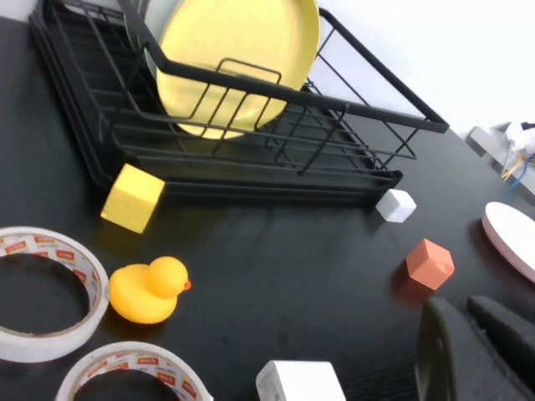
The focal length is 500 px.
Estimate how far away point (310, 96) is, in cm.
47.6
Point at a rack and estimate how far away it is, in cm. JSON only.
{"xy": [99, 85], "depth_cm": 51.5}
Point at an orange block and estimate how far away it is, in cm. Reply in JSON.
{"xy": [430, 263], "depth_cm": 57.2}
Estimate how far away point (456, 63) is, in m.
1.12
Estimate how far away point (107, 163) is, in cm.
43.9
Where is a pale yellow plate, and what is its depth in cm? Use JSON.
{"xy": [270, 33], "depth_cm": 54.0}
